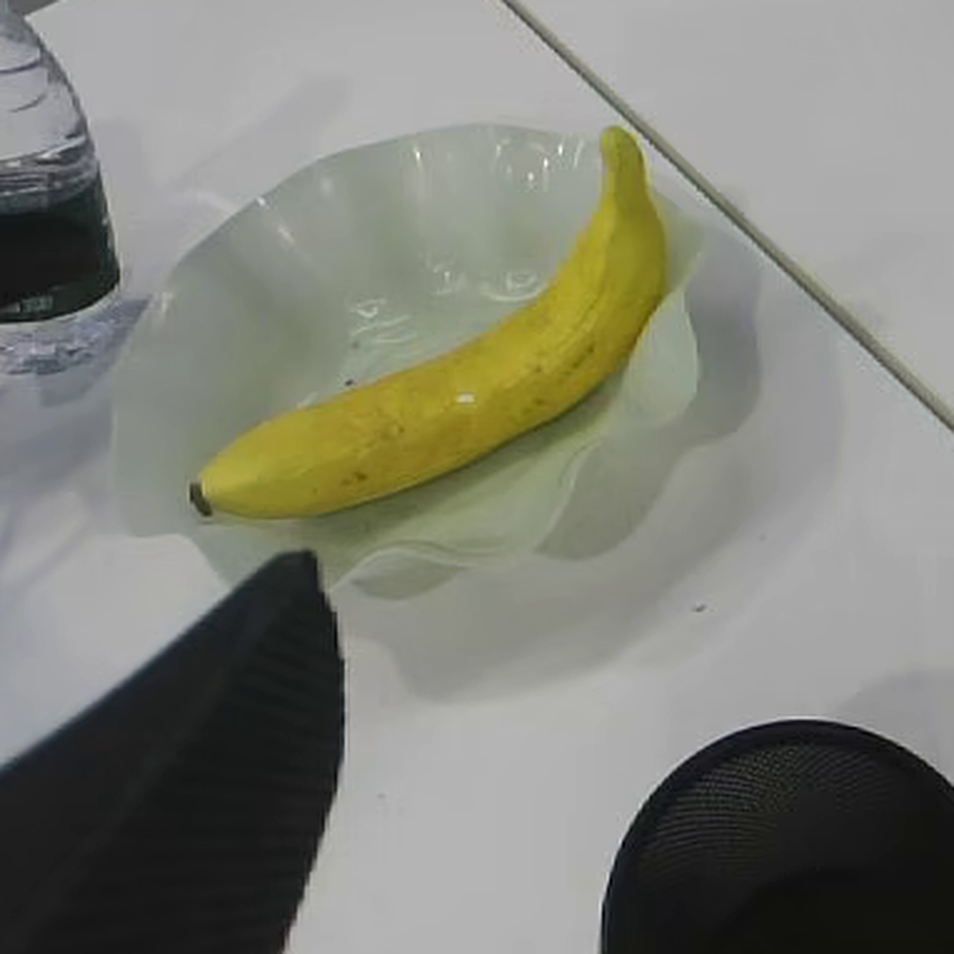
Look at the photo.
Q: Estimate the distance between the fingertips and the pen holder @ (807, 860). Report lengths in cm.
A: About 23.7 cm
